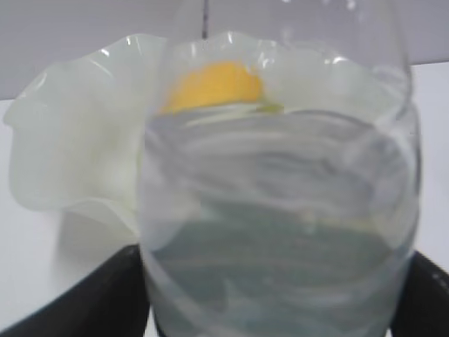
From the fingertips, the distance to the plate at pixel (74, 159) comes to 15 centimeters.
